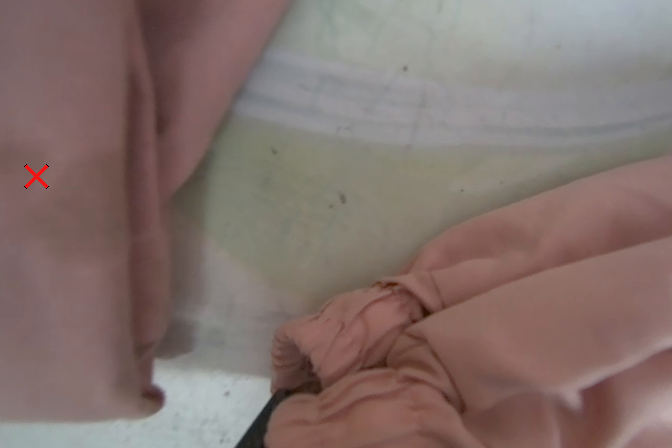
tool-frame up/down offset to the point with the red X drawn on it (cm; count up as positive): 7.1
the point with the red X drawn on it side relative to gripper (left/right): left
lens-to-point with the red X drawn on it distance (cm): 5.3
